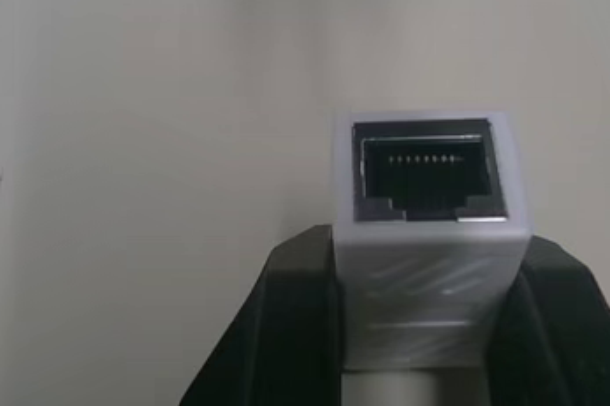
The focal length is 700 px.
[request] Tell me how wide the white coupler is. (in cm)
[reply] 2.1 centimetres.
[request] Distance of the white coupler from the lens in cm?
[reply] 7.5 centimetres.
